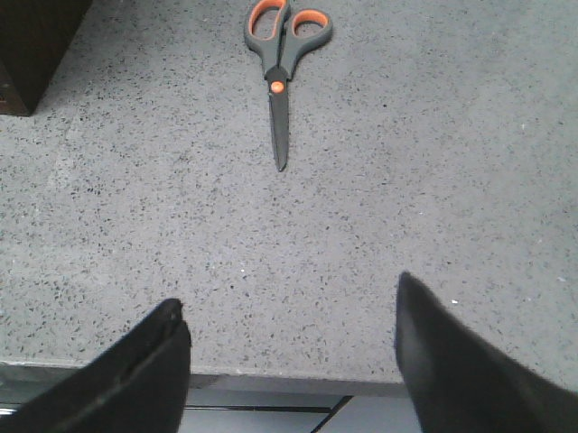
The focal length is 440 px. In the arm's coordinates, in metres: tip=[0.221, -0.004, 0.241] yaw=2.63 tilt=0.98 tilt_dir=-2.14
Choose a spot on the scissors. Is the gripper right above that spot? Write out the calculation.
Scissors: pixel (280, 50)
Where the gripper would land: (279, 424)
Offset right in the picture ~ 0.002 m
Offset up in the picture ~ 0.293 m
Picture right, in the arm's axes = (cos(yaw), sin(yaw)) = (cos(2.63), sin(2.63)) = (-0.872, 0.490)
Picture up, in the arm's axes = (-sin(yaw), cos(yaw)) = (-0.490, -0.872)
Move = offset right * picture right + offset up * picture up = 0.002 * (-0.872, 0.490) + 0.293 * (-0.490, -0.872) = (-0.145, -0.255) m
New position = tip + move = (0.221, -0.004) + (-0.145, -0.255) = (0.076, -0.259) m
Distance to move = sqrt((-0.145)**2 + (-0.255)**2) = 0.293 m
Lined up (within 0.02 m)? 0.293 >= 0.02, so no
